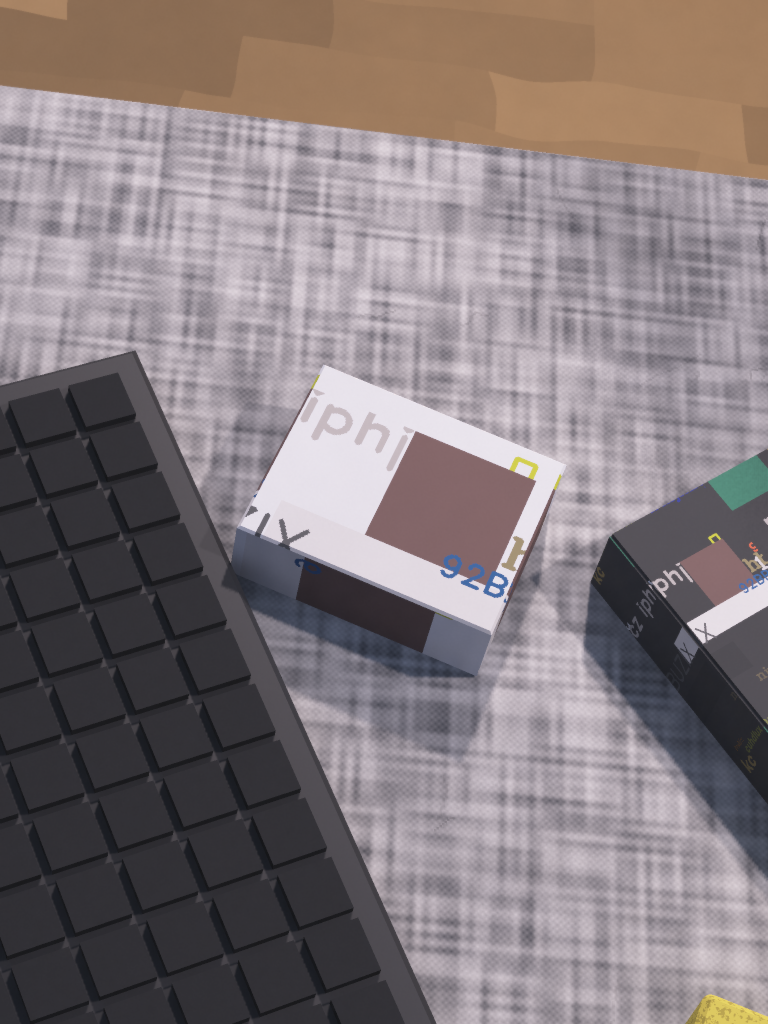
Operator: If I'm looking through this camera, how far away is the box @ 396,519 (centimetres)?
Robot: 70.8
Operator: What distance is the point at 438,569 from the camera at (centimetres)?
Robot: 70.1
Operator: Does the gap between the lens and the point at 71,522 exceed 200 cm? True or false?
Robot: False
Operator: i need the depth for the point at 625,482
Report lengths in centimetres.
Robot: 76.0
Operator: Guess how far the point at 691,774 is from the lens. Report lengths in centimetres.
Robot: 70.7
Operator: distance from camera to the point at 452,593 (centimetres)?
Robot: 69.8
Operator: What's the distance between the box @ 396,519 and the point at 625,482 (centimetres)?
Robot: 9.0
